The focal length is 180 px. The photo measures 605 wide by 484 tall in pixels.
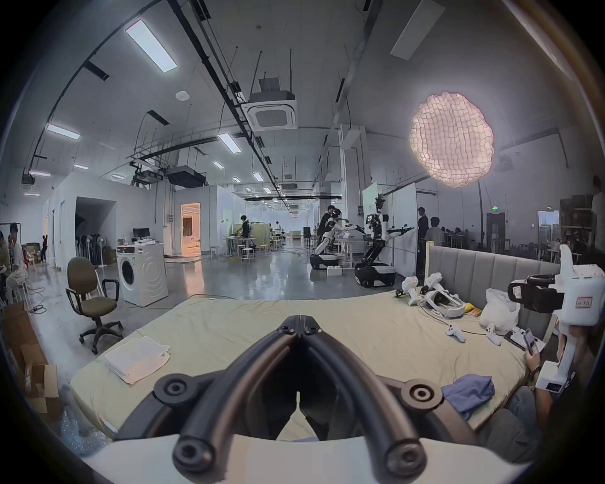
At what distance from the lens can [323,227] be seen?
4.32 metres

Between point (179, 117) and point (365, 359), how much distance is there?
24.742ft

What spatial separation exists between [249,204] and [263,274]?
464.6cm

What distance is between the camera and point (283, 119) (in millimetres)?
3038

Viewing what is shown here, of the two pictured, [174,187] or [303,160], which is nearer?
[174,187]

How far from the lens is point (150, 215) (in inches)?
223.48

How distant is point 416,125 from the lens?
1166 mm

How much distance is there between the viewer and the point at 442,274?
106.2 cm

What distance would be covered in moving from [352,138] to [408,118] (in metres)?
3.05

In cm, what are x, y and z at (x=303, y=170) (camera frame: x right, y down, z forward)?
(5.0, -362.6, 852.0)

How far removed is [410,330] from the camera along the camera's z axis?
0.71 meters

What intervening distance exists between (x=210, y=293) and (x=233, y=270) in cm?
178.6

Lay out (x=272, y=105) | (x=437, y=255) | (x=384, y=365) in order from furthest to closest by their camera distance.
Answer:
(x=272, y=105)
(x=437, y=255)
(x=384, y=365)

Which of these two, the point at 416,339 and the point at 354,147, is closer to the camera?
the point at 416,339

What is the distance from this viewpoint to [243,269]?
177.30 inches

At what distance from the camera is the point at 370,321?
856 millimetres

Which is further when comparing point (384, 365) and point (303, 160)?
point (303, 160)

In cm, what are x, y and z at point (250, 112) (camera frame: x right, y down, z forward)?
(-99.0, -245.0, 267.2)

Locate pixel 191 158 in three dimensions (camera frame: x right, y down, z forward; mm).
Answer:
(-4608, -3489, 5954)

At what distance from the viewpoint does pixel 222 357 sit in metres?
0.56

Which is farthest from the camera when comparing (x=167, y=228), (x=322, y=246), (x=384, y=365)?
(x=167, y=228)

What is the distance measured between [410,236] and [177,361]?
344.5cm

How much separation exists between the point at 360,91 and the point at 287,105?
3.18m
